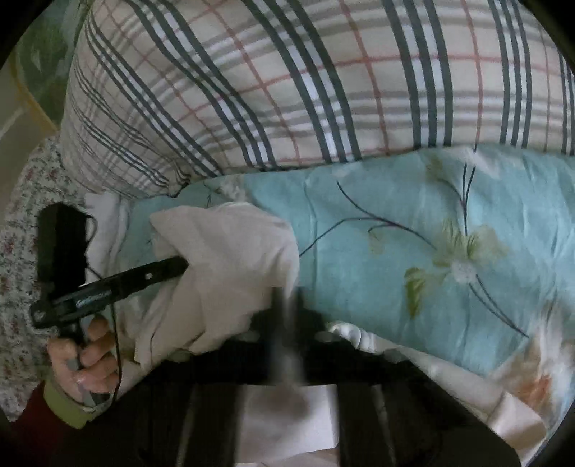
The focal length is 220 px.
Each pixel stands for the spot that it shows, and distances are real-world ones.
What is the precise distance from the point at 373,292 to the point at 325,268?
42 millimetres

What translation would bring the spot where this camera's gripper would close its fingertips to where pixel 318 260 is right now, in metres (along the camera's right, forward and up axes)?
(0.025, 0.039, 0.019)

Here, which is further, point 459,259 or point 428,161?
point 428,161

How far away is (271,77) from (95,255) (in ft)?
1.749

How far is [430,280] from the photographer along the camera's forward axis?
12.0 centimetres

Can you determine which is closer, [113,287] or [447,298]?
[447,298]

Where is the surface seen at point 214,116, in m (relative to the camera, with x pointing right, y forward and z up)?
(-0.066, 0.176, 0.113)

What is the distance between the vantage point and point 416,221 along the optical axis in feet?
0.407

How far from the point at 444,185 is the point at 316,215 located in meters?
0.102

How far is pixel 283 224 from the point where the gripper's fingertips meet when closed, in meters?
0.073

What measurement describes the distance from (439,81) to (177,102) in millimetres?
219

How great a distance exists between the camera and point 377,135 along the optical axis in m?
0.149

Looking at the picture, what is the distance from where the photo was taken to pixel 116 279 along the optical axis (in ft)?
0.459

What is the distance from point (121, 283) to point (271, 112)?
189 mm

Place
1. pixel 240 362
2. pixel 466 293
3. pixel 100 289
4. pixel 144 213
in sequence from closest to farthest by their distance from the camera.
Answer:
1. pixel 240 362
2. pixel 466 293
3. pixel 100 289
4. pixel 144 213

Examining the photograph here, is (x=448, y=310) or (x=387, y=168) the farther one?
(x=387, y=168)

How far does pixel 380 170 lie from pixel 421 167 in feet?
0.106

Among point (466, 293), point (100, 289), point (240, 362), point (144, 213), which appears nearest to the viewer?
point (240, 362)

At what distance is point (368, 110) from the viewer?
134 mm

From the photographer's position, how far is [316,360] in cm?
7.3

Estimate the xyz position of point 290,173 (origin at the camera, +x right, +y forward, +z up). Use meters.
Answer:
(0.005, 0.190, 0.057)

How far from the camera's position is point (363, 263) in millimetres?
149

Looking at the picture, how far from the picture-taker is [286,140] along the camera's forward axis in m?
0.184

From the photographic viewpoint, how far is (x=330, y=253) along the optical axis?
0.541ft

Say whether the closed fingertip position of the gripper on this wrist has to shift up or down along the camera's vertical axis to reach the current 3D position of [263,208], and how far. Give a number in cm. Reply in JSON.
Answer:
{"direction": "up", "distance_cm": 6.3}

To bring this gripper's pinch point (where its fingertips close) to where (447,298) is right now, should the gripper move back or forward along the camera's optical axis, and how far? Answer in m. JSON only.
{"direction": "back", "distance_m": 0.020}

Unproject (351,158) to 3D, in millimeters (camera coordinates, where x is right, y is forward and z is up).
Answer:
(56, 173, 68)
